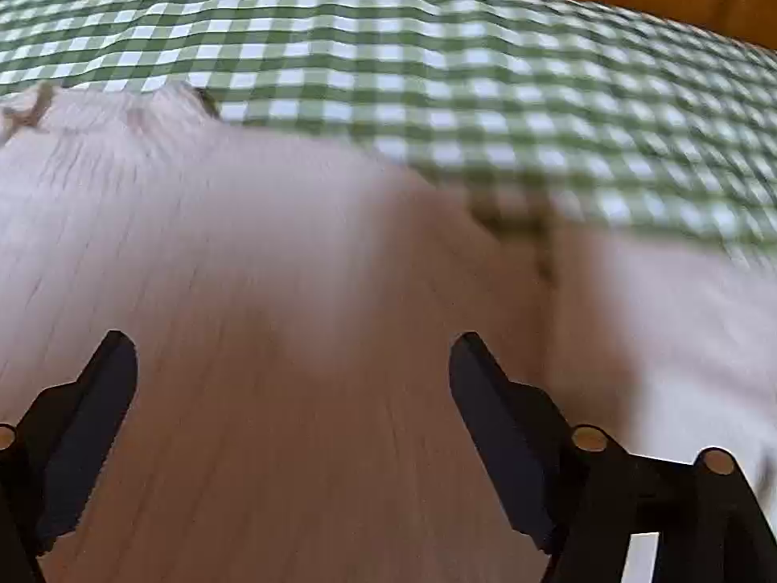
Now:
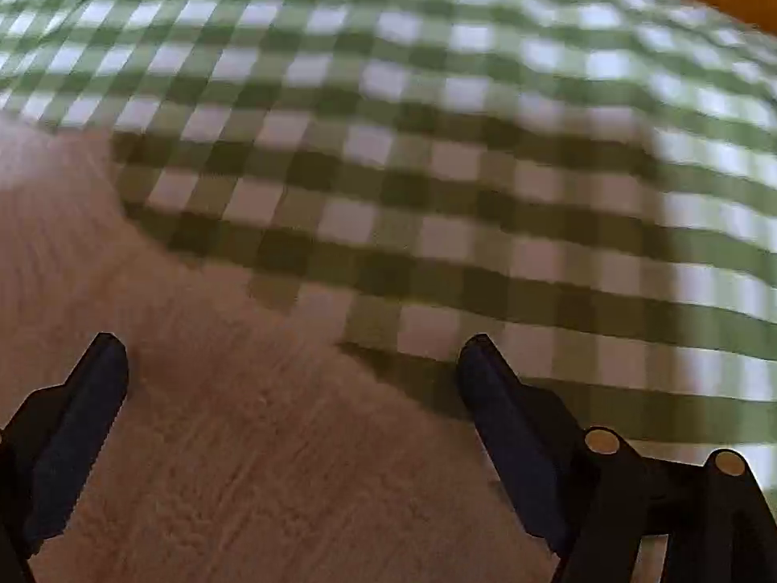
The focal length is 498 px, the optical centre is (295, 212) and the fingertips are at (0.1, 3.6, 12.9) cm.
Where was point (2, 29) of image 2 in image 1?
[62, 47]
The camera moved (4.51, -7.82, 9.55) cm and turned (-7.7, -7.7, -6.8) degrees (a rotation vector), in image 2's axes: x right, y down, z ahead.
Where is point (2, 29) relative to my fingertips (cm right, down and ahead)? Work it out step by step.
Same point in image 1: (62, 47)
Lens distortion: too large to triangulate
Estimated depth ≈ 20.5 cm
Right of the camera ≈ -14.6 cm
Down from the camera ≈ -9.1 cm
Offset = (right, down, depth) - fingertips = (-14.6, -9.1, 20.5) - (0.1, 3.6, 12.9) = (-14.7, -12.7, 7.6) cm
Would closing now pinch that exact spot? no
